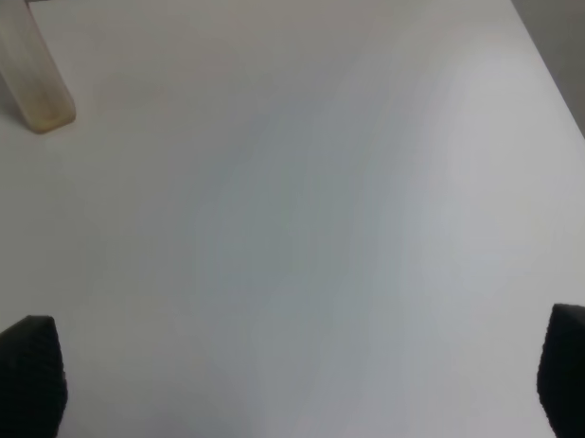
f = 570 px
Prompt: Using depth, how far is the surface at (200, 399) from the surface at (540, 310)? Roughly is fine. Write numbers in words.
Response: twenty-four centimetres

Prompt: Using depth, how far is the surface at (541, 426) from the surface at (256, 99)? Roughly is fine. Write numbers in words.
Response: thirty-five centimetres

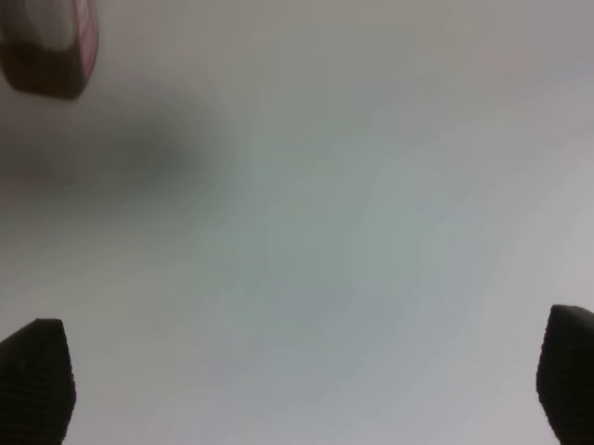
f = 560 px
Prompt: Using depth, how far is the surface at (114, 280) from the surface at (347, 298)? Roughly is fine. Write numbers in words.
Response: twelve centimetres

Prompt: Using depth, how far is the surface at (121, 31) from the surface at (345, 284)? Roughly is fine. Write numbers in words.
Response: eighteen centimetres

